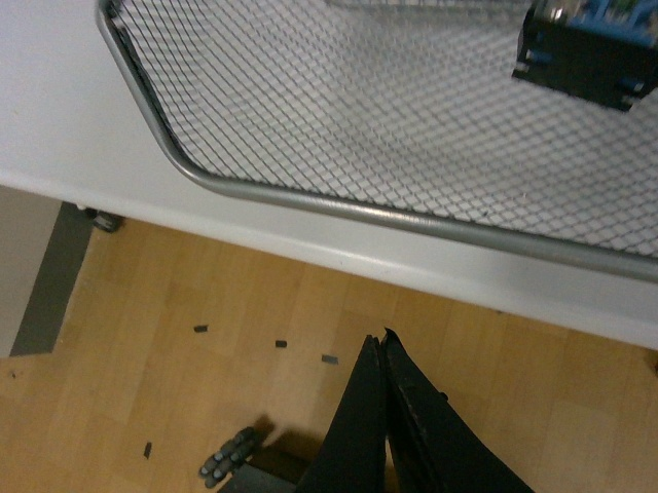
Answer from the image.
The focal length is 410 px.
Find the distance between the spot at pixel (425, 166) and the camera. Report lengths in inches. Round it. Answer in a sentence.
The spot at pixel (425, 166) is at a depth of 9 inches.

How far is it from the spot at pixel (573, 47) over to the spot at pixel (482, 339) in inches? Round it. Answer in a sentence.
The real-world distance between the spot at pixel (573, 47) and the spot at pixel (482, 339) is approximately 33 inches.

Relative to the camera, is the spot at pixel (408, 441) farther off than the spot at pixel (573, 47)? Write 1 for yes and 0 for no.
0

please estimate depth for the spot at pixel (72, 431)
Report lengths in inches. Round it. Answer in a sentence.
In this image, the depth of the spot at pixel (72, 431) is roughly 42 inches.

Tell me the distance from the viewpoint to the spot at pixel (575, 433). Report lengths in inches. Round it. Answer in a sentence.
The distance between the lens and the spot at pixel (575, 433) is 31 inches.

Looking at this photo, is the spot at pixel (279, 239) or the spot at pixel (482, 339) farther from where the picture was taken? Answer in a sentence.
Between the spot at pixel (279, 239) and the spot at pixel (482, 339), the more distant from the lens is the spot at pixel (482, 339).

